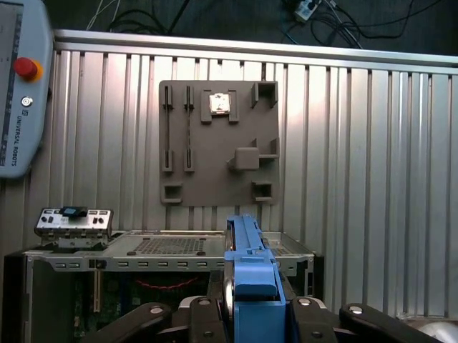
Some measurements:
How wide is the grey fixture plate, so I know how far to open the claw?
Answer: 20.1 cm
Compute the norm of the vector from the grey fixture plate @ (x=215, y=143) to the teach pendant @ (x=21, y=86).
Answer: 32.1 cm
